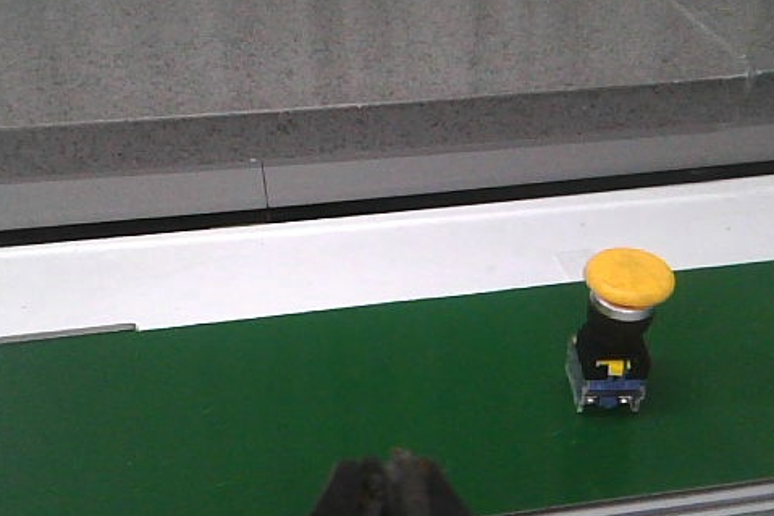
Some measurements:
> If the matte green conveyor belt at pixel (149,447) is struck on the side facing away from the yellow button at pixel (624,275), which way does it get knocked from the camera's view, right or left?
right
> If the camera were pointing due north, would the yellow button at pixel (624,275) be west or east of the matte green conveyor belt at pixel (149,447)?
east
